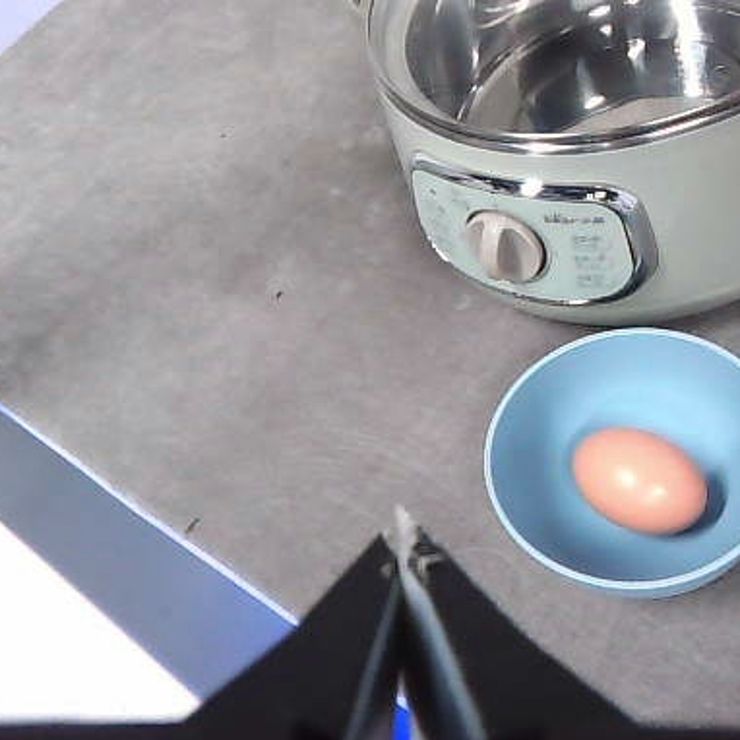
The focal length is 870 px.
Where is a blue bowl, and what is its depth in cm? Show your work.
Position in the image: (568, 401)
Endpoints: (577, 578), (697, 337)
Size in pixels = √((697 - 577)² + (578 - 337)²) = 269 px
Real size ≈ 11.5 cm
Distance = focal length · real size / size in pixels = 870 · 11.5 / 269 = 37.2 cm
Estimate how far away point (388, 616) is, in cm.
10.5
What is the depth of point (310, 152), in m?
0.615
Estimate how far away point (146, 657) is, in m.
0.468
